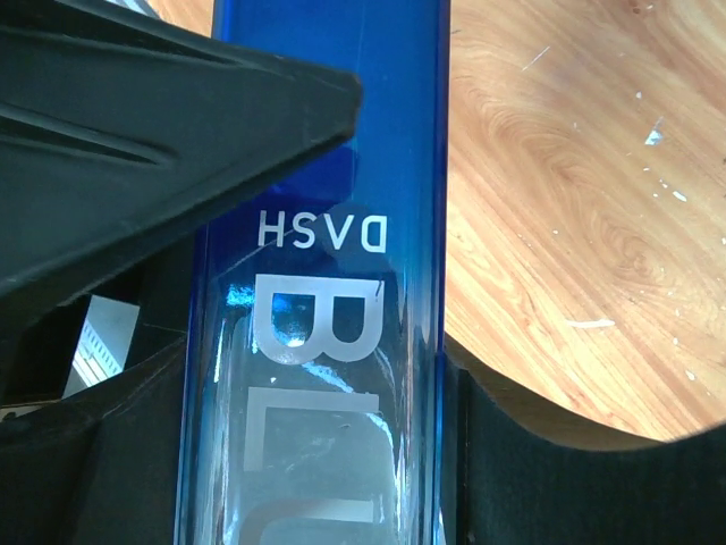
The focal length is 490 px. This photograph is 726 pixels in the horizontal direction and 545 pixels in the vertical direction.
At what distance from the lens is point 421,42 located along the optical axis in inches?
4.39

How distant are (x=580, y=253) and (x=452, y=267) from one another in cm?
10.0

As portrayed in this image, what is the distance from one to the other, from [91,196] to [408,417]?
74 millimetres

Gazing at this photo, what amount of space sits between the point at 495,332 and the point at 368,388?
1.091 feet

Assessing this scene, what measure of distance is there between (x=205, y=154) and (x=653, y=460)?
0.245ft

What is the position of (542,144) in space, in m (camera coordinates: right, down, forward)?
(0.130, -0.092, 0.358)

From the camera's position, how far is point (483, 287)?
0.41 metres

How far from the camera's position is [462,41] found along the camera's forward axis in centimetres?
36.6

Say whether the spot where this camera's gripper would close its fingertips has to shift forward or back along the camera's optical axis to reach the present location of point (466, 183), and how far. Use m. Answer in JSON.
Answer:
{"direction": "forward", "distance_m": 0.245}

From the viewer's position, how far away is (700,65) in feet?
0.99

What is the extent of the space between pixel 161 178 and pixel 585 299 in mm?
355

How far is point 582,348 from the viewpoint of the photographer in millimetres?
383

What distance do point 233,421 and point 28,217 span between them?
55 mm

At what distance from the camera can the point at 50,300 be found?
0.08 m

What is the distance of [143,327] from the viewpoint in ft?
0.57

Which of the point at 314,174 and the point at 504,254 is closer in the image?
the point at 314,174

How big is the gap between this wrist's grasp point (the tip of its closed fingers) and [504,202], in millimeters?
274

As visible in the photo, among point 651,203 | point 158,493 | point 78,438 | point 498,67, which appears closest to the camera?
point 78,438

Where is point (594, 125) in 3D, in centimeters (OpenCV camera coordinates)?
(15.8, -10.0, 33.8)

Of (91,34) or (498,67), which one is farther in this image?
(498,67)

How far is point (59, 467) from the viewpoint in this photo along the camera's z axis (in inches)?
2.45

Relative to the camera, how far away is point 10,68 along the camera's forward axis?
8.5 cm

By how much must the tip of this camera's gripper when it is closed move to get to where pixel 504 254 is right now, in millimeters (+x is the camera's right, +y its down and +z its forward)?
(126, -33, 245)

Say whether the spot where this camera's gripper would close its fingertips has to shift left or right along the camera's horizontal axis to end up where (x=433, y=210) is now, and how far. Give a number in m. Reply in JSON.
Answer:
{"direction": "right", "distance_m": 0.029}

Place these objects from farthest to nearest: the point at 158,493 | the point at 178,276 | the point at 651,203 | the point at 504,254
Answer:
the point at 504,254
the point at 651,203
the point at 178,276
the point at 158,493

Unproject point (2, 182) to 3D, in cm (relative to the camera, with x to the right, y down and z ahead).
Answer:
(-6.3, -1.6, 8.1)
